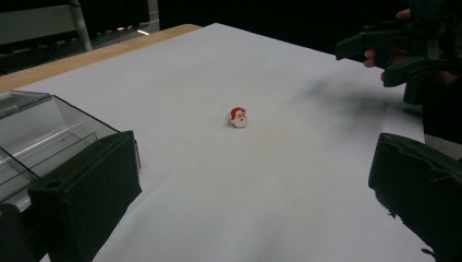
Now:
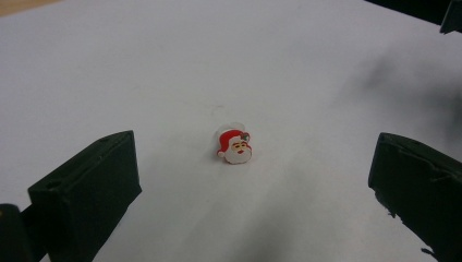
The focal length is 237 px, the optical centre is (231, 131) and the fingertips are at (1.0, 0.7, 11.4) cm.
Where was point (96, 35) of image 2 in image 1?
[147, 72]
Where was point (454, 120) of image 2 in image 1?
[360, 109]
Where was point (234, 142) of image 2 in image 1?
[238, 113]
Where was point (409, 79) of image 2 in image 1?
[337, 89]
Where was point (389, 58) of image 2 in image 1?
[325, 79]
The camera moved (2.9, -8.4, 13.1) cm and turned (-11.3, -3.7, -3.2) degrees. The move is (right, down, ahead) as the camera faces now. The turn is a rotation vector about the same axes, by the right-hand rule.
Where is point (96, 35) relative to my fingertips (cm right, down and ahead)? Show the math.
Match in image 1: (147, 72)
Lens distortion: small
Corrected for the turn = (147, 72) rotated by (11.3, 3.7, 3.2) degrees = (163, 16)
Shift in x = 163 - 96 = 67 px
Pixels from centre = 163 - 231 = -68 px
Depth = (focal length * move right - pixels from centre * move ahead) / shift = (237 * 2.9 - (-68) * 13.1) / 67 = (687.3 - (-890.8)) / 67 = 1578.1 / 67 = 23.6 cm
Right of the camera = (x - centre x) * depth / focal length = (96 - 231) * 23.6 / 237 = -13.4 cm
Down from the camera = (y - centre y) * depth / focal length = (35 - 131) * 23.6 / 237 = -9.6 cm
Offset = (right, down, depth) - fingertips = (-13.4, -9.6, 23.6) - (1.0, 0.7, 11.4) = (-14.4, -10.3, 12.2) cm
Between the fingers? no
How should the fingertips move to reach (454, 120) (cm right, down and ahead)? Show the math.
Match in image 1: (360, 109)
Lens distortion: small
Corrected for the turn = (360, 109) rotated by (11.3, 3.7, 3.2) degrees = (388, 67)
Shift in x = 388 - 454 = -66 px
Pixels from centre = 388 - 231 = 157 px
Depth = (focal length * move right - pixels from centre * move ahead) / shift = (237 * 2.9 - 157 * 13.1) / (-66) = (687.3 - 2056.7) / (-66) = -1369.4 / (-66) = 20.7 cm
Right of the camera: about 19.7 cm
Down from the camera: about -0.9 cm
Offset = (right, down, depth) - fingertips = (19.7, -0.9, 20.7) - (1.0, 0.7, 11.4) = (18.7, -1.6, 9.3) cm
Between the fingers? no
